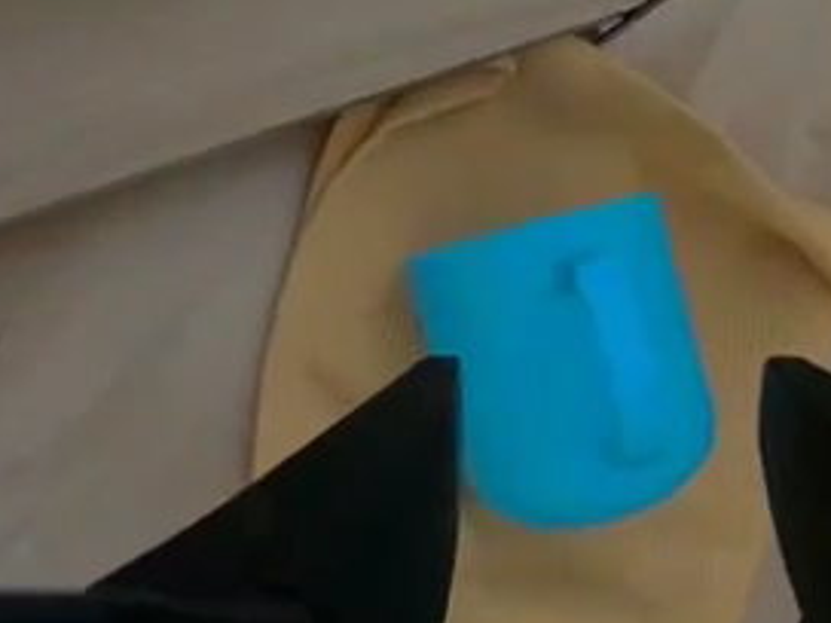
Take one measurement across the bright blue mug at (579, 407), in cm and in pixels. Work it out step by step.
Actual size ≈ 8.7 cm
Edges: (528, 222), (610, 520)
Apparent size = √((610 - 528)² + (520 - 222)²) = 309 px
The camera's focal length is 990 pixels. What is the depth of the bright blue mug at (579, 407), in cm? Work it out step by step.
Depth = focal length · actual size / apparent size = 990 · 8.7 / 309 = 27.9 cm
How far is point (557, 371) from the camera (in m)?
0.282
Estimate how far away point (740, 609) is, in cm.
36.1
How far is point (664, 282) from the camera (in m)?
0.300
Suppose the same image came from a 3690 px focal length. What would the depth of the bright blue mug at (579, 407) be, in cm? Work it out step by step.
Depth = focal length · actual size / apparent size = 3690 · 8.7 / 309 = 103.9 cm
